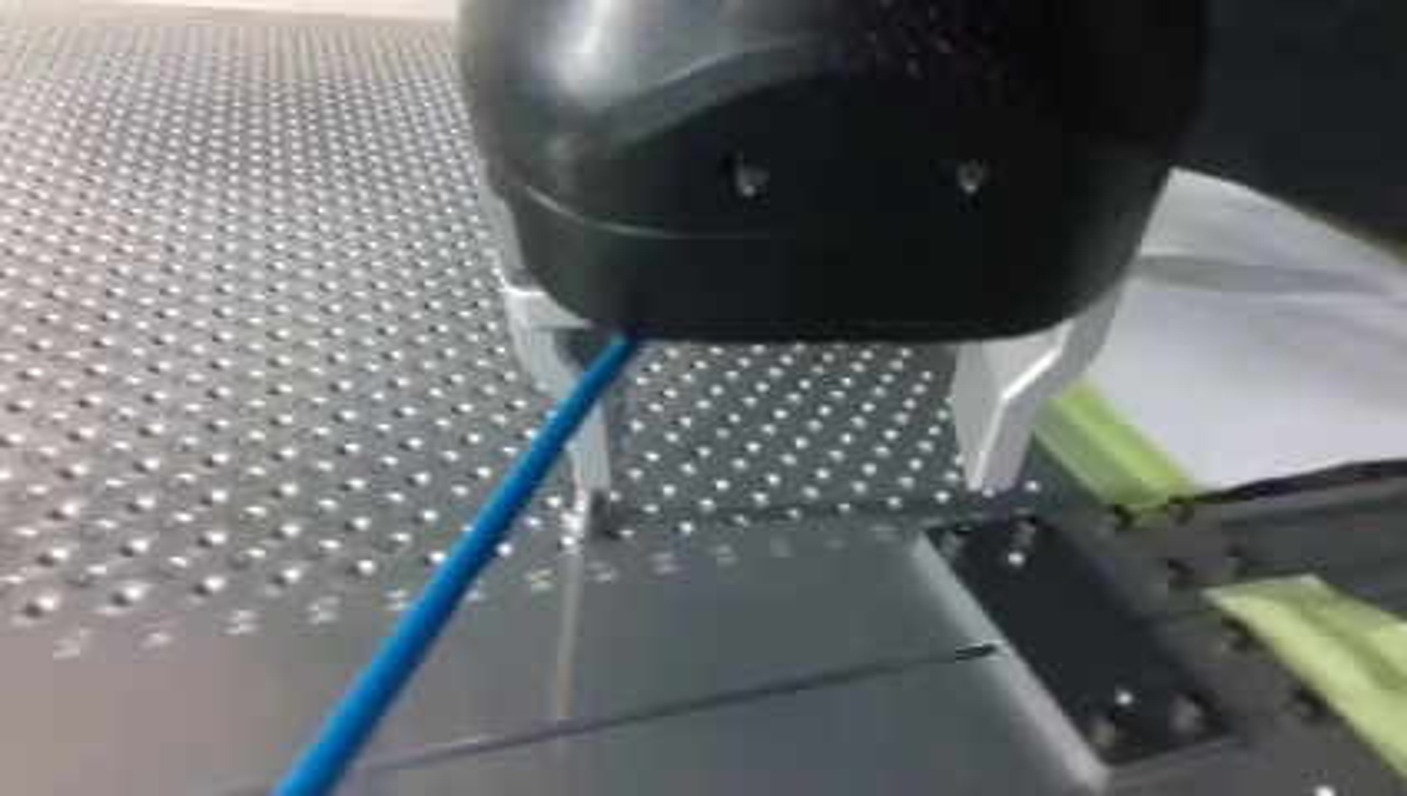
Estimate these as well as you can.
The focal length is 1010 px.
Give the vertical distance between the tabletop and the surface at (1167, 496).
0.000 meters.
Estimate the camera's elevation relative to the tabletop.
0.209 meters.
